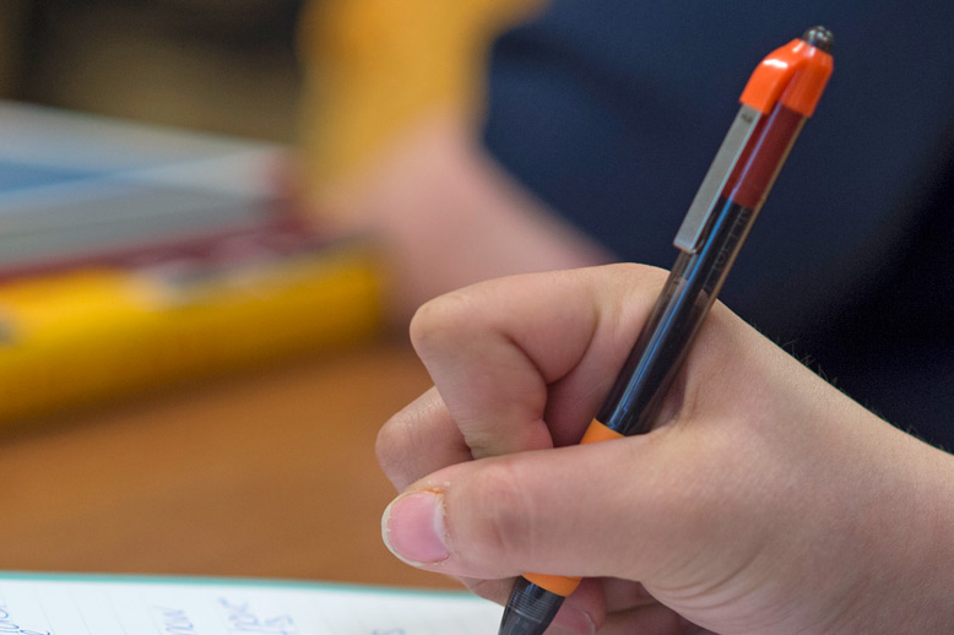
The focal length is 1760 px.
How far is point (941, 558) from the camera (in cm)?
35.2
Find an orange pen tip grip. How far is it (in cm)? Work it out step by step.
Position in the image: (560, 579)
Edge pixels: (552, 591), (601, 423)
Span in pixels = sqrt((601 - 552)^2 + (591 - 423)^2) = 175 px
True span ≈ 3.5 cm
Depth = focal length * true span / span in pixels = 1760 * 3.5 / 175 = 35.2 cm
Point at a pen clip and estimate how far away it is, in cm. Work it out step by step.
Position in the image: (715, 180)
Edge pixels: (679, 249), (751, 107)
Span in pixels = sqrt((751 - 679)^2 + (249 - 107)^2) = 159 px
True span ≈ 3.0 cm
Depth = focal length * true span / span in pixels = 1760 * 3.0 / 159 = 33.2 cm
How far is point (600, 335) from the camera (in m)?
0.351
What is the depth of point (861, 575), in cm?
34.5
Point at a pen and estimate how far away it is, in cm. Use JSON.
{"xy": [687, 283], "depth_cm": 33.8}
